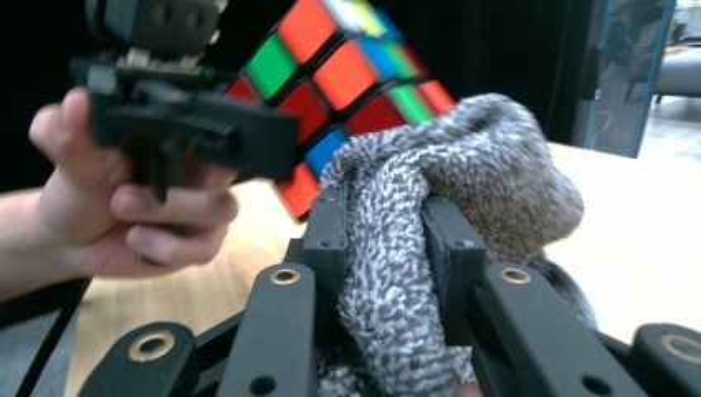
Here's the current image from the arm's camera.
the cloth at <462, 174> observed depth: 93 millimeters
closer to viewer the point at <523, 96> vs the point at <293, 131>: The point at <293, 131>
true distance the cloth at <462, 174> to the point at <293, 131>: 53 millimeters
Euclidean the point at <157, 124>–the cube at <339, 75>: 67 millimeters
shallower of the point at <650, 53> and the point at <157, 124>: The point at <157, 124>
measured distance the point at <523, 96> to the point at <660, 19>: 673 millimeters
